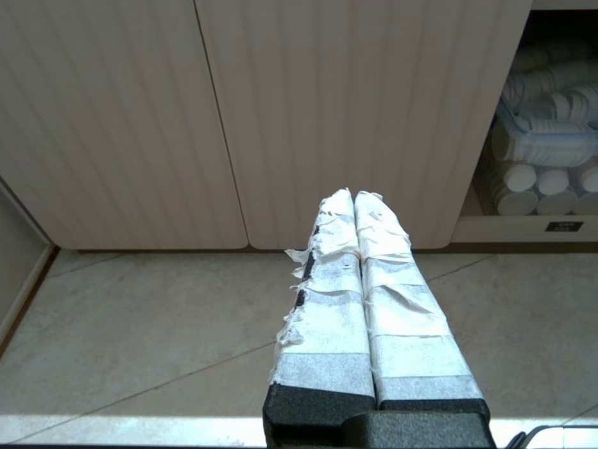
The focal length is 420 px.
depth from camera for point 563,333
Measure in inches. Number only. 31.1
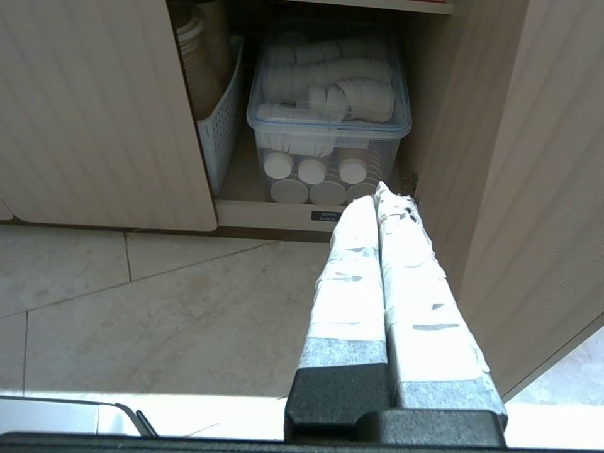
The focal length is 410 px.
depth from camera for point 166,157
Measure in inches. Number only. 29.4
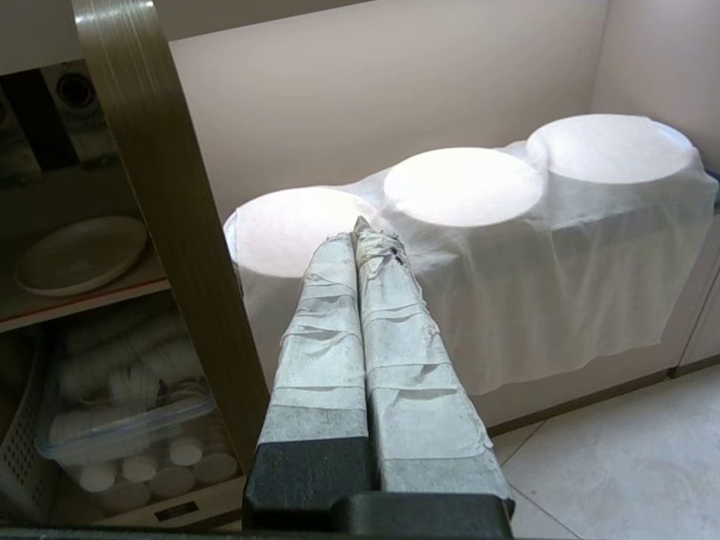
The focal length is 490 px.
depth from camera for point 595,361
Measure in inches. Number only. 38.0
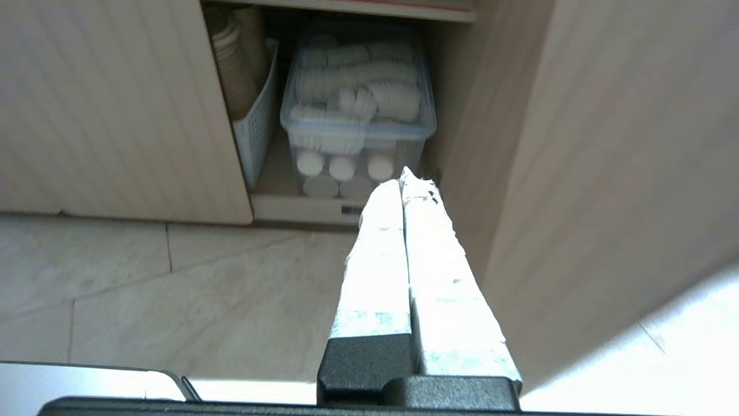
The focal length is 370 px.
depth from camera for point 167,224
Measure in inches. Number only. 35.3
